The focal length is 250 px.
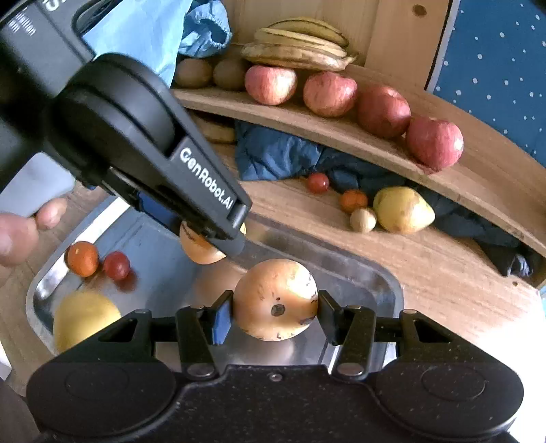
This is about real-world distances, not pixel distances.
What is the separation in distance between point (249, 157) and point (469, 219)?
0.291 m

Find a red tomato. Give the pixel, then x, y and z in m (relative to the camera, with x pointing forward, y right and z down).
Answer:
(116,265), at (0.181, -0.132, 0.025)

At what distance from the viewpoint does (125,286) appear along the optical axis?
0.190 meters

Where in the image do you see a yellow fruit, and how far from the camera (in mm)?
[83, 318], 115 mm

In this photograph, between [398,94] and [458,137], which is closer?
[458,137]

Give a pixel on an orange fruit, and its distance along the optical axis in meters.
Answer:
[82,258], 0.172 meters

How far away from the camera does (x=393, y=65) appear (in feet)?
0.856

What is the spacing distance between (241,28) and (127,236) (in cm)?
35.0

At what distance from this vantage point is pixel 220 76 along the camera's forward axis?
1.011ft

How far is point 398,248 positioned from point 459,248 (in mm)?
102

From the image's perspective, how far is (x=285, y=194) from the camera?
288 millimetres

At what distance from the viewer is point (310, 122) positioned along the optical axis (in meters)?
0.278

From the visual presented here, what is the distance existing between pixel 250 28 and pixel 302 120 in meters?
0.200

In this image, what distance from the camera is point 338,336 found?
10.0cm

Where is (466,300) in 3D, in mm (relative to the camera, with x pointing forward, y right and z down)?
(213, 207, 71)

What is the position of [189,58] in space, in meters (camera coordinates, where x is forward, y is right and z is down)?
(0.304, -0.132, -0.271)

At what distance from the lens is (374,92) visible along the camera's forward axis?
0.247 metres

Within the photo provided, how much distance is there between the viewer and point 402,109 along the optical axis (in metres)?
0.240

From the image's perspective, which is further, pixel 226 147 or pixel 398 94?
pixel 226 147

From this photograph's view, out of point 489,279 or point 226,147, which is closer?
point 489,279
